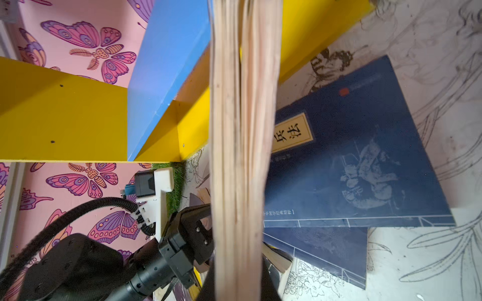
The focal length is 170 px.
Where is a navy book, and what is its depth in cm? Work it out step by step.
Location: (352, 174)
Edge pixels: (358, 69), (359, 226)
Apparent size = sqrt((359 - 358)^2 + (226 - 69)^2) = 157 px
True size: about 13.8 cm
Distance from the camera = focal length * true size / apparent size = 170 * 13.8 / 157 = 14.9 cm
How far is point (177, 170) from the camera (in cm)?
45.6
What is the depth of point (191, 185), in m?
0.455
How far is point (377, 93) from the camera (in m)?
0.147
